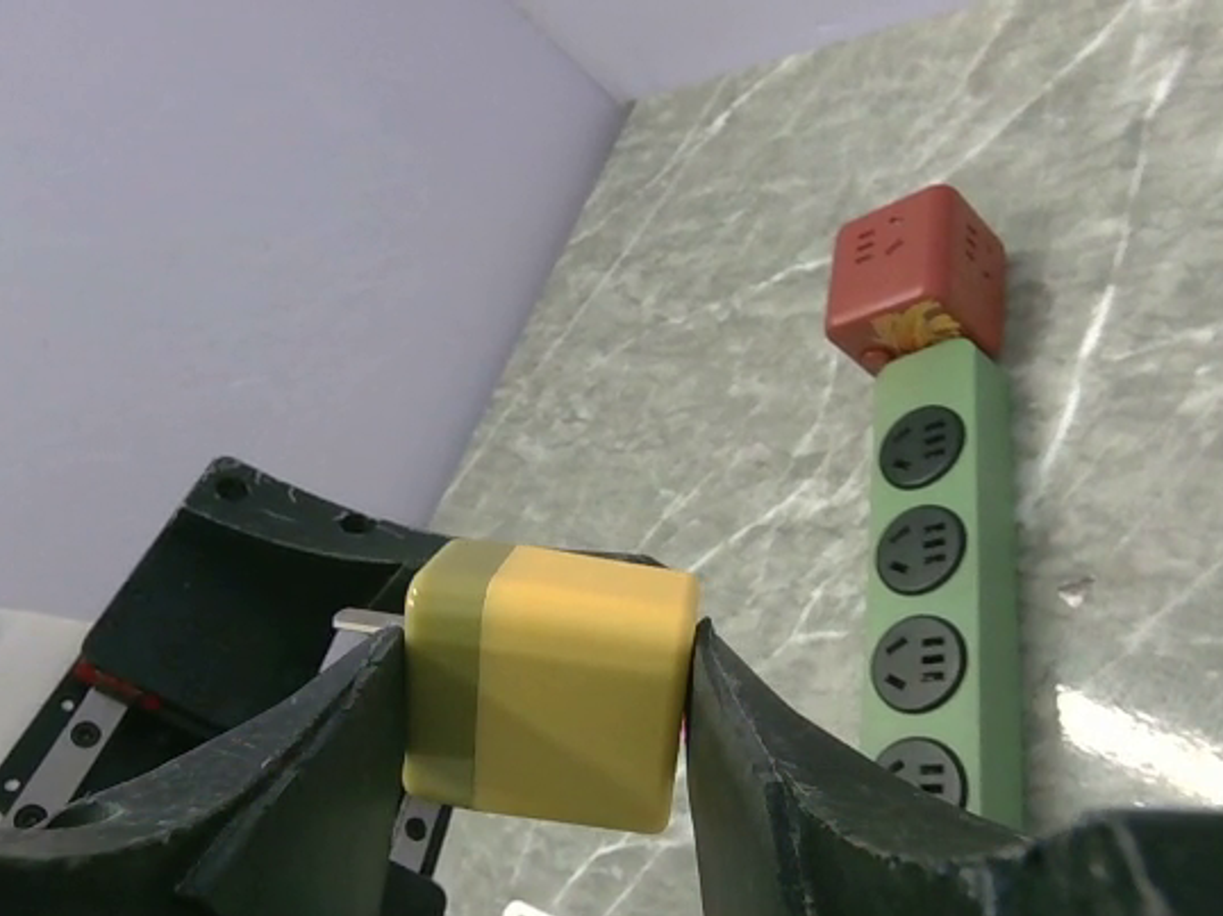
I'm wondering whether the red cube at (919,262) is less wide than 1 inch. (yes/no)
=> No.
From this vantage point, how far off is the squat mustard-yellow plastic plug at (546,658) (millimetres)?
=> It's roughly 136 millimetres from the lens.
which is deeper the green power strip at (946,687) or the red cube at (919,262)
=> The red cube is more distant.
